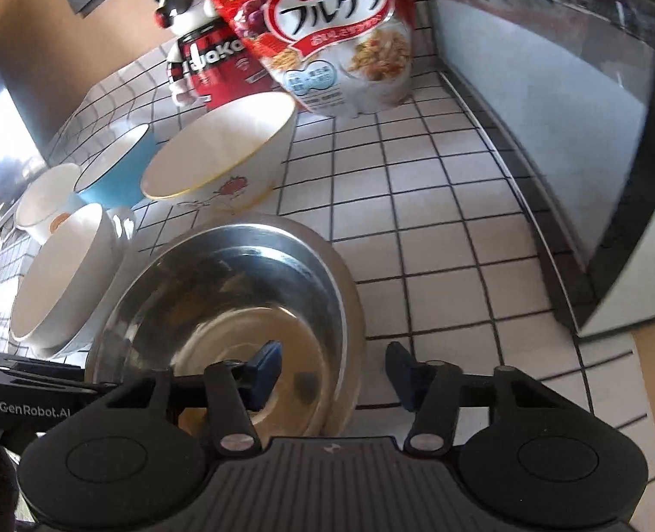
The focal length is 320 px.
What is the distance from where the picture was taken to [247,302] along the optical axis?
182mm

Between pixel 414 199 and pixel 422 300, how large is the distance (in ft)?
0.289

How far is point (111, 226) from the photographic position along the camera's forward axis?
24.5 centimetres

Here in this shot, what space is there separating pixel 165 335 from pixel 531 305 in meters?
0.220

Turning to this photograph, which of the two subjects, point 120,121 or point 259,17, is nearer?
point 259,17

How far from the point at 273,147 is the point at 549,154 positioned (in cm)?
18.4

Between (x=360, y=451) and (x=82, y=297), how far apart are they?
0.257 metres

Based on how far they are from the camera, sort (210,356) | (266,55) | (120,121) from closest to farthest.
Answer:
(210,356) → (266,55) → (120,121)

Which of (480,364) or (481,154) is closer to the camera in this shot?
(480,364)

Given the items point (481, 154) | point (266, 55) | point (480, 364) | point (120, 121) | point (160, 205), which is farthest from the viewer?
point (120, 121)

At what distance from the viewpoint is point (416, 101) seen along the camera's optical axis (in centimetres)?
33.1

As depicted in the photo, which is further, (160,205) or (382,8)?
(160,205)

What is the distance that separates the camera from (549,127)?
130mm

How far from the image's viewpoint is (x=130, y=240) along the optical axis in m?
0.256

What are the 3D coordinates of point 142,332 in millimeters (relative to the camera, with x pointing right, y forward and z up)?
(-112, 169, -40)

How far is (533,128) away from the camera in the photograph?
150mm

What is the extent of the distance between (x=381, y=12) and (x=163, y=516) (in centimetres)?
39.1

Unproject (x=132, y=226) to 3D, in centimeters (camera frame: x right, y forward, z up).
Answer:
(-18.8, 26.9, 3.9)

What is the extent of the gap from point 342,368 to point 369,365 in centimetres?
7.3

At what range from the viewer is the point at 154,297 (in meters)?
0.175

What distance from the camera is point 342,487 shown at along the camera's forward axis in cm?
4.5

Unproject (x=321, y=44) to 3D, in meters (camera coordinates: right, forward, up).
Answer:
(-0.007, 0.274, 0.227)

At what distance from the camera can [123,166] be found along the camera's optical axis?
323 millimetres
